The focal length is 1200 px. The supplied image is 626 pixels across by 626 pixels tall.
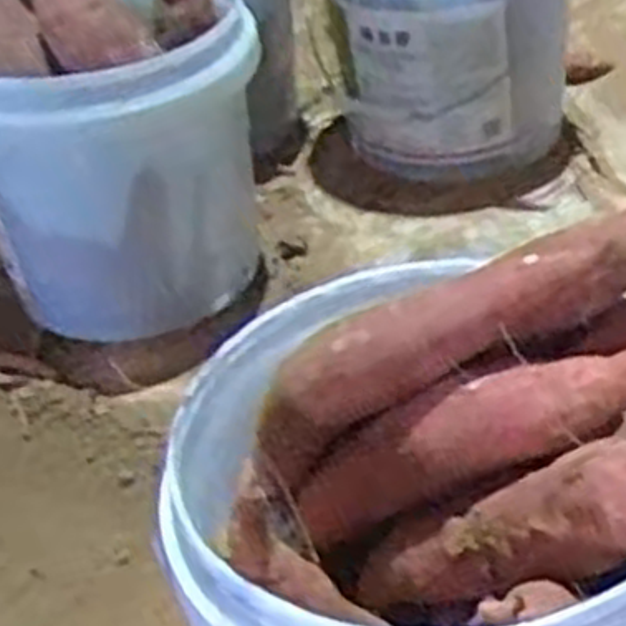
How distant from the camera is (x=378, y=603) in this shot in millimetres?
480

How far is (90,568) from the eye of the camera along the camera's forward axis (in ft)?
2.21

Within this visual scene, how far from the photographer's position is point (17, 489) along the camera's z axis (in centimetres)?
74.0

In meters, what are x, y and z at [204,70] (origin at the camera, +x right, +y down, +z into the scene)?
(-0.065, -0.147, 0.746)

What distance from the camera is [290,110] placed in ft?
3.65

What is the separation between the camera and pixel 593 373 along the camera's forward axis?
40.0 cm

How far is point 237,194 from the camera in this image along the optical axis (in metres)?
0.86

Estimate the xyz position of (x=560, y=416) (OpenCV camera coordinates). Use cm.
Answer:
(8.4, 3.5, 40.3)

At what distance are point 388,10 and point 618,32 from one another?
1.256 feet

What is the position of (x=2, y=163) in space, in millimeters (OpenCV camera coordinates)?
(-190, -91, 760)

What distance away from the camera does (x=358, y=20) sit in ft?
3.01

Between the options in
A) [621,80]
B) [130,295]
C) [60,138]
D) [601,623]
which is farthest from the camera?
[621,80]

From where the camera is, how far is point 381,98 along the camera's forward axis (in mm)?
948

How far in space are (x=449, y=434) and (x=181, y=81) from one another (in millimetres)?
379

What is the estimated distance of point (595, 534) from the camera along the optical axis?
374 millimetres

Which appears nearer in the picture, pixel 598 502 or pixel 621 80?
pixel 598 502

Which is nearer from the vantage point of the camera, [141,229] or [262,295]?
[141,229]

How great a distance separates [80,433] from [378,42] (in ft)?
1.24

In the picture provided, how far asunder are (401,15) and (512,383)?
1.749ft

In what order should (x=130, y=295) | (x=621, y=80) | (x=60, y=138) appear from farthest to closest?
1. (x=621, y=80)
2. (x=130, y=295)
3. (x=60, y=138)

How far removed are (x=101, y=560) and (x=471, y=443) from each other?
1.052 ft

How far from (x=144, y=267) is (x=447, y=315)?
43.8 cm

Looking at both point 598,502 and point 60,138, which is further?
point 60,138
